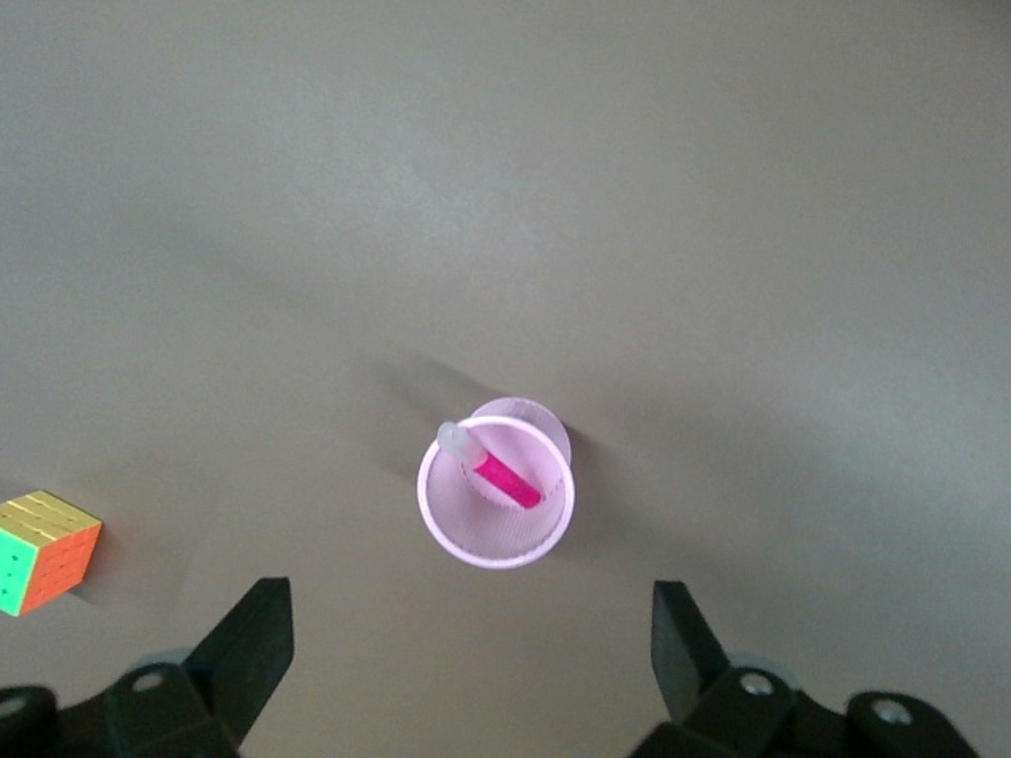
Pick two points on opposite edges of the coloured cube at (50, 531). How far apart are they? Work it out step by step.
Actual size ≈ 8.1 cm
Endpoints: (50, 495), (50, 599)
Apparent size = 599 - 495 = 104 px
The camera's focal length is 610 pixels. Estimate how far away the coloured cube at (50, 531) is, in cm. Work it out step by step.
Depth = focal length * actual size / apparent size = 610 * 8.1 / 104 = 47.5 cm
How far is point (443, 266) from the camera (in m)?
0.430
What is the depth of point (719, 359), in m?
0.414
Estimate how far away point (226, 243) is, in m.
0.448
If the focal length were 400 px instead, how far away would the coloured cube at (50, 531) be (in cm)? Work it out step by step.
Depth = focal length * actual size / apparent size = 400 * 8.1 / 104 = 31.2 cm
